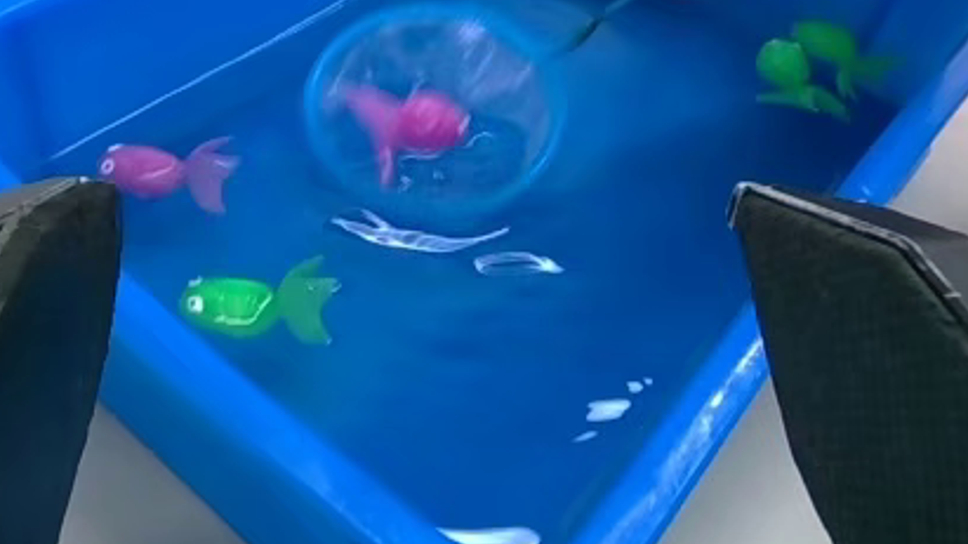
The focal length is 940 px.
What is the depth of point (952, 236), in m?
0.075
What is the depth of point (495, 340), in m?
0.232
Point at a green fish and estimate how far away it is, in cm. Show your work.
Pixel: (241, 307)
Edges: (180, 300), (326, 300)
Size in pixels = 326 − 180 = 146 px
Actual size ≈ 3.6 cm
Distance = focal length × actual size / size in pixels = 940 × 3.6 / 146 = 23.2 cm
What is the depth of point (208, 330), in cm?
22.6
